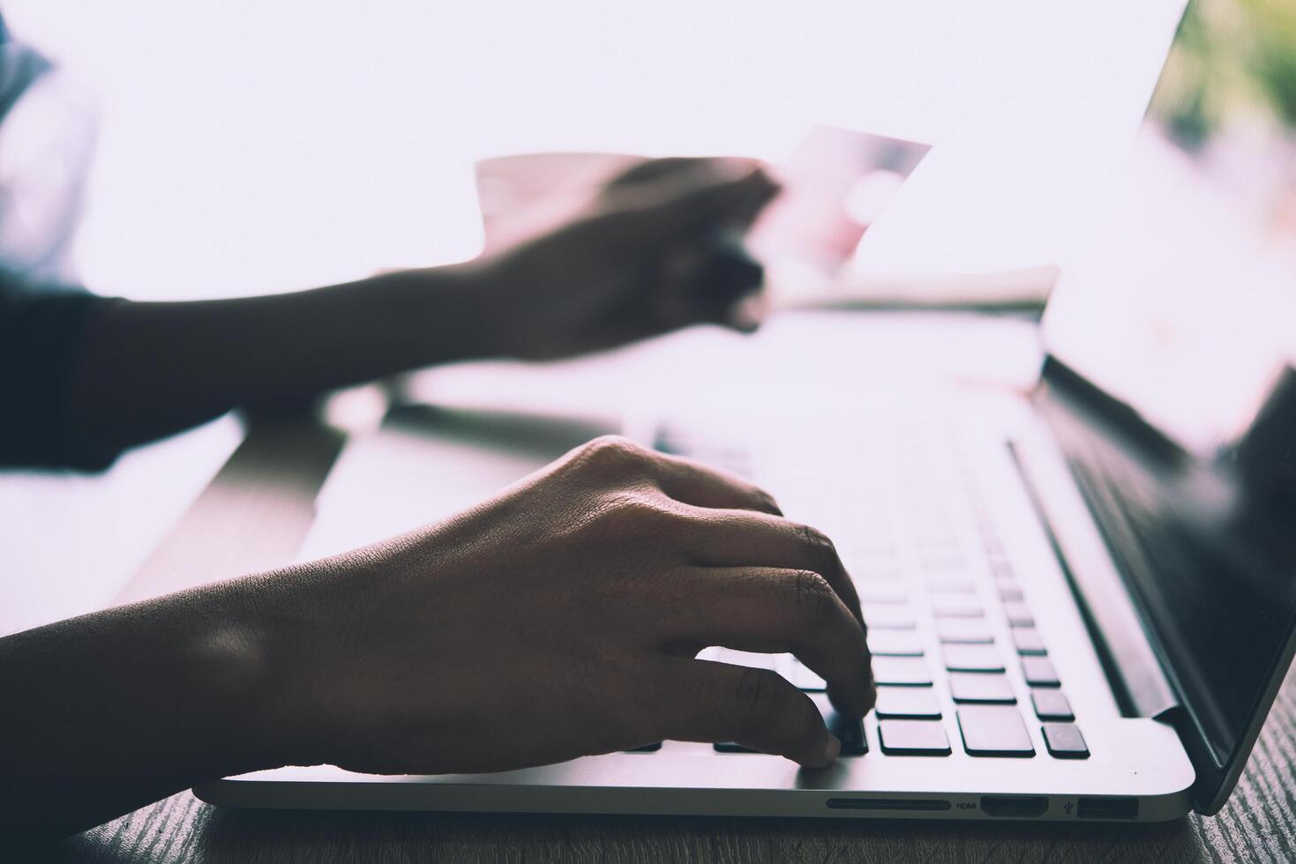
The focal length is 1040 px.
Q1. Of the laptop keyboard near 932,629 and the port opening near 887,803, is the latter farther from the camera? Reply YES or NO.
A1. NO

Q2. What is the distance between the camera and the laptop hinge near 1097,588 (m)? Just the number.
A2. 0.287

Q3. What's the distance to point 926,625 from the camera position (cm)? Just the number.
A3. 27.5

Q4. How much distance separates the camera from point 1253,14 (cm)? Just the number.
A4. 27.0

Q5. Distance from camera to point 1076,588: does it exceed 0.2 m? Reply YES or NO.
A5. YES

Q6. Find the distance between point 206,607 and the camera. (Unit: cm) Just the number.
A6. 22.9

